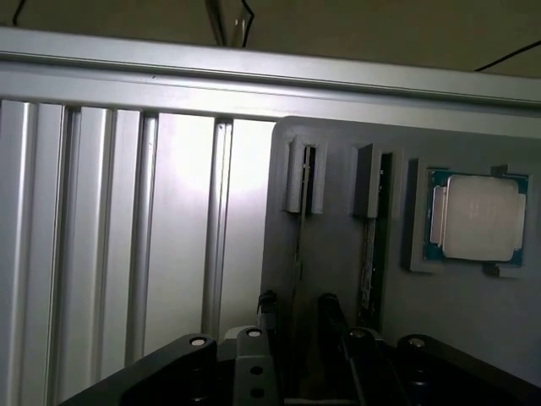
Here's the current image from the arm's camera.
1. Tell me how far into the scene the ram at (298, 245) sits, measured from the camera. I need it in cm.
16.7 centimetres
2. Has the grey slotted holder at (338, 237) got more than 8.4 centimetres of space between it and the camera?
yes
3. How far away from the viewer does the surface at (516, 162) sit, in cm?
17.5 centimetres
4. Depth of the surface at (65, 148) from the viewer, in cm?
17.6 centimetres
5. The surface at (527, 302) — depth, in cm?
17.9 centimetres
